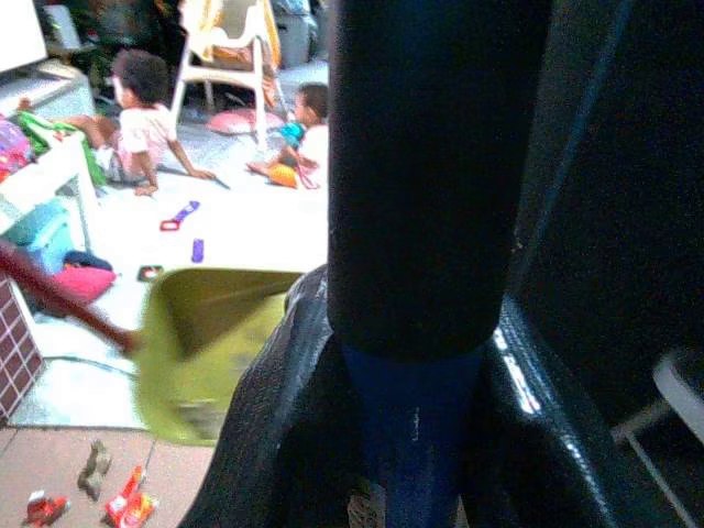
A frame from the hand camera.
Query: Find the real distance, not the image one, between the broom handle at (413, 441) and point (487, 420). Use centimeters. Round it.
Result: In the real scene, the broom handle at (413, 441) and point (487, 420) are separated by 1 centimeter, point to point.
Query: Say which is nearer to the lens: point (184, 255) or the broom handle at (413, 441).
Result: Out of point (184, 255) and the broom handle at (413, 441), closest to the camera is the broom handle at (413, 441).
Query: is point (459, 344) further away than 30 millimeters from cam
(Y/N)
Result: Y
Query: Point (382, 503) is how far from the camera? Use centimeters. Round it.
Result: Point (382, 503) lies at roughly 7 centimeters from the camera.
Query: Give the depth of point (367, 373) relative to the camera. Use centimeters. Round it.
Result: From the lens, point (367, 373) is about 6 centimeters away.
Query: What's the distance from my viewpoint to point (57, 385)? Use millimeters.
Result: Point (57, 385) appears at a camera distance of 986 millimeters.
